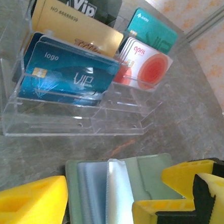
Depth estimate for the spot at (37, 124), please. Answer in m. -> 0.208
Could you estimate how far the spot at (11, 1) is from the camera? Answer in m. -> 0.262
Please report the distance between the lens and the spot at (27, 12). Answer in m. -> 0.167
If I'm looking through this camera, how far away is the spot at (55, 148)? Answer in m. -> 0.208
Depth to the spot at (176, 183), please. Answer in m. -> 0.233
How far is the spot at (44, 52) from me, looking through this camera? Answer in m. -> 0.165
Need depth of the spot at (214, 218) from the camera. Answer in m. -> 0.068
